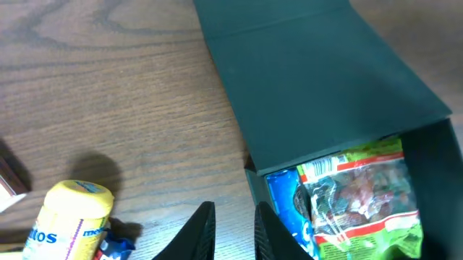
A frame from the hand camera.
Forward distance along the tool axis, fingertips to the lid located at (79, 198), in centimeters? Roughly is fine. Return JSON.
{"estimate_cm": 9}
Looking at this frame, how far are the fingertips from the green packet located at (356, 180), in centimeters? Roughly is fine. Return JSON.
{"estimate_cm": 22}
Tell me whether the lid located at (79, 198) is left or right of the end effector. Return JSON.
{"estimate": "left"}
